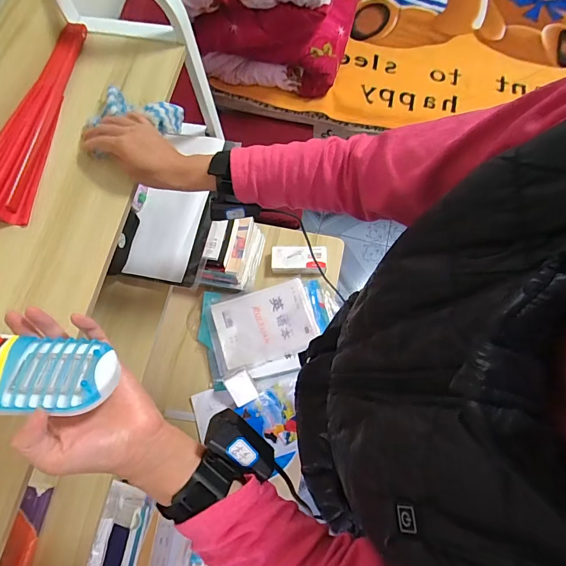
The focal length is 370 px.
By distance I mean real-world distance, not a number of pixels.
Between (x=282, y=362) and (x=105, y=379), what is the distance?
72.3 cm

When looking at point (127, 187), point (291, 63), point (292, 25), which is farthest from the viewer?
point (291, 63)

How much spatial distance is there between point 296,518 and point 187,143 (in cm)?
65.8

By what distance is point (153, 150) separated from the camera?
458 millimetres

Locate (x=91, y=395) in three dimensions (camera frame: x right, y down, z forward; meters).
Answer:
(-0.149, 0.087, 0.290)

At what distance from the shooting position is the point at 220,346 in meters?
0.995

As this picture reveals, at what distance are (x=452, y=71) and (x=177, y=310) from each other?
3.913 feet

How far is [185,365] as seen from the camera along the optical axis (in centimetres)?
102.3

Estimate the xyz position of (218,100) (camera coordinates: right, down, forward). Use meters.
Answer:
(-0.221, -0.625, 1.278)

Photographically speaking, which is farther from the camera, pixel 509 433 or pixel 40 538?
pixel 40 538

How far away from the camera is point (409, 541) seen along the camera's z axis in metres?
0.231

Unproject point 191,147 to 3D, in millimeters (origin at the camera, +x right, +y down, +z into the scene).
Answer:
(-181, -268, 737)

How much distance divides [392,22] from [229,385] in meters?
1.368

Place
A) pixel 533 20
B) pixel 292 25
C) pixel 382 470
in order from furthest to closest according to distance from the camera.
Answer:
pixel 533 20
pixel 292 25
pixel 382 470

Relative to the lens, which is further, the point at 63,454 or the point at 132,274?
the point at 132,274

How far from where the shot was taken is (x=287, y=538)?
322 mm

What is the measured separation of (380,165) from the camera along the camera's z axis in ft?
1.249

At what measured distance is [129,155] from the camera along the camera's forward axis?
17.87 inches

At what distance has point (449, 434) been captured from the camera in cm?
22.1

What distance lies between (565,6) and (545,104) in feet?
5.383

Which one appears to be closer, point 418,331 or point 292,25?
point 418,331

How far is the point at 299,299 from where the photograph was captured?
3.432 feet

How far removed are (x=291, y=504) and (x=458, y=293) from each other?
0.248 m
